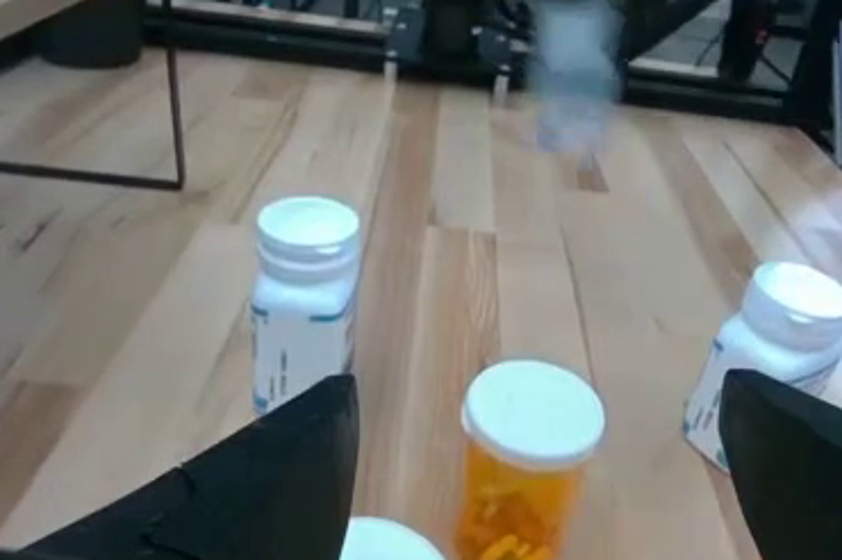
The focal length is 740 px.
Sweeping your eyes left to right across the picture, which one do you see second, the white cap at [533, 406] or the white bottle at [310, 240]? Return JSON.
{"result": "the white cap"}
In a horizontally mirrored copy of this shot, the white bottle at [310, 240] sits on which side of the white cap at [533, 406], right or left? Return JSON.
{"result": "right"}
